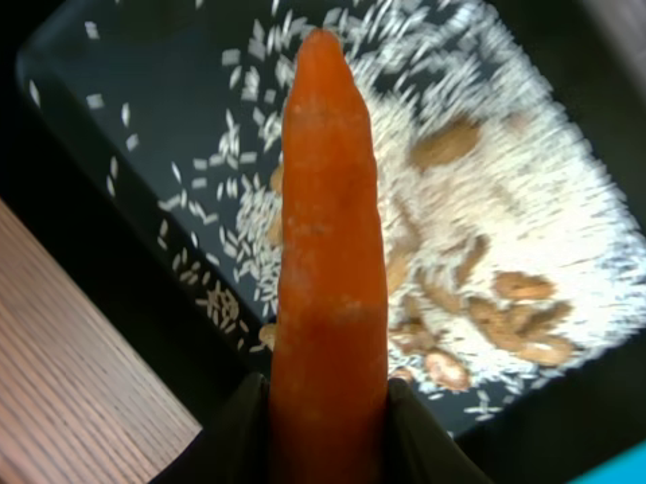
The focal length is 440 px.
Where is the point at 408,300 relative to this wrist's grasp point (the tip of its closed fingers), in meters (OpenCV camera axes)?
(0.036, -0.010, 0.086)

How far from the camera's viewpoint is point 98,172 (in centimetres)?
19.0

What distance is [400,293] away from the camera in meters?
0.180

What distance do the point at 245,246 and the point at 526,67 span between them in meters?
0.133

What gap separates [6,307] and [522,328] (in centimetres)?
23.9

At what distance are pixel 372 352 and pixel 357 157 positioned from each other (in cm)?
3.6

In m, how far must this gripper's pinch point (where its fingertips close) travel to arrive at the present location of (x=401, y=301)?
0.093

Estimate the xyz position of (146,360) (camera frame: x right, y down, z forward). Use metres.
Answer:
(-0.066, 0.044, 0.162)

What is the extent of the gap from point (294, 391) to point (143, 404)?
17.0 cm

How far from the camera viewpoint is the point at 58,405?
0.220 metres

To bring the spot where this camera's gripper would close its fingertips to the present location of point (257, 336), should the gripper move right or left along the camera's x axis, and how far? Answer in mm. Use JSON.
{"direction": "left", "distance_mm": 29}

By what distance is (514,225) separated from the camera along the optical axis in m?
0.173

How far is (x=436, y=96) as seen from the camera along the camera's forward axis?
17.0 cm

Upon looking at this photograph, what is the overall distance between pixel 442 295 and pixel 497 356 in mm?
39

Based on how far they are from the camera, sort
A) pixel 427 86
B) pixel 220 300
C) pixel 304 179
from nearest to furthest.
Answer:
pixel 304 179 < pixel 427 86 < pixel 220 300

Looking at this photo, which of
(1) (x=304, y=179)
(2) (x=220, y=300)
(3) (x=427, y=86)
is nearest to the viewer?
(1) (x=304, y=179)

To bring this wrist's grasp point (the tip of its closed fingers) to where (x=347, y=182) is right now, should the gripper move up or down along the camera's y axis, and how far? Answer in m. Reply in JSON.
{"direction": "up", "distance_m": 0.045}

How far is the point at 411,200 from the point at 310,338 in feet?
0.359

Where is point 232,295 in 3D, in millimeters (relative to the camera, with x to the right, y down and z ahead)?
(-40, 24, 195)

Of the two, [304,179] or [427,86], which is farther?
[427,86]

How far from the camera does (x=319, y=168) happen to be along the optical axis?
81 millimetres

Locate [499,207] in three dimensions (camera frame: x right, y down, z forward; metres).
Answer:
(0.070, -0.014, 0.172)

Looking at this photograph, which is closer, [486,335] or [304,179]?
[304,179]

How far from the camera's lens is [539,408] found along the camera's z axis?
192mm

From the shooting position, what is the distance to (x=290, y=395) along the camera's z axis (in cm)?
7.7

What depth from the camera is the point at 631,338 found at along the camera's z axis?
181 mm
